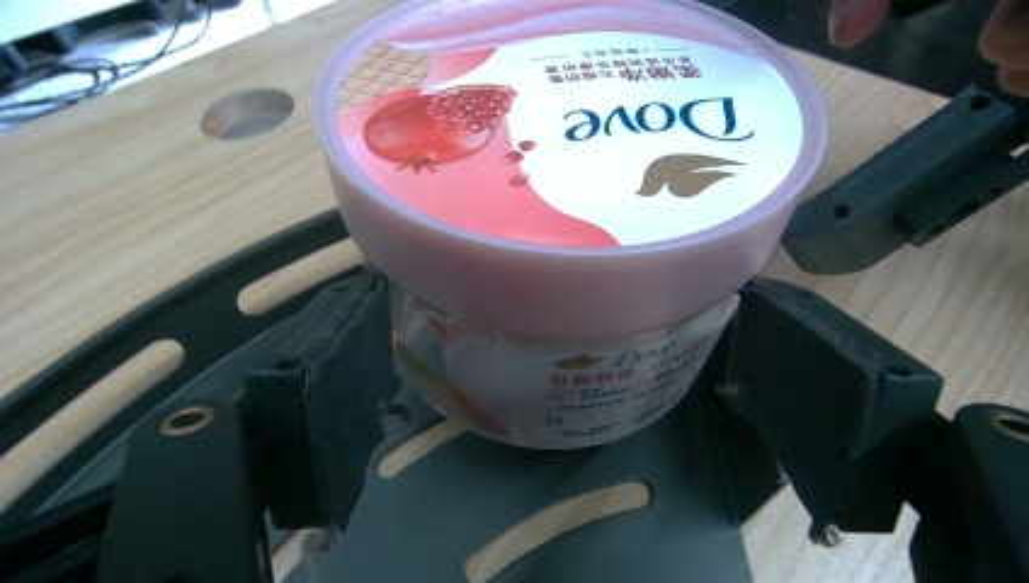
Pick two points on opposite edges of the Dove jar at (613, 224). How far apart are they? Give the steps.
Physical size ≈ 6.6 cm
Edges: (348, 224), (785, 224)
Size in the image = 785 - 348 = 437 px
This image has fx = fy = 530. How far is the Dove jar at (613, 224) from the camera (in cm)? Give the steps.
Depth = focal length · physical size / size in the image = 530 · 6.6 / 437 = 8.0 cm
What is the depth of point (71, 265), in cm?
21.8
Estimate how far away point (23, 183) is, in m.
0.254
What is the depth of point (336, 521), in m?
0.073
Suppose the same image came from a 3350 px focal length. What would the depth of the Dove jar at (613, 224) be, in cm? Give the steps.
Depth = focal length · physical size / size in the image = 3350 · 6.6 / 437 = 50.6 cm
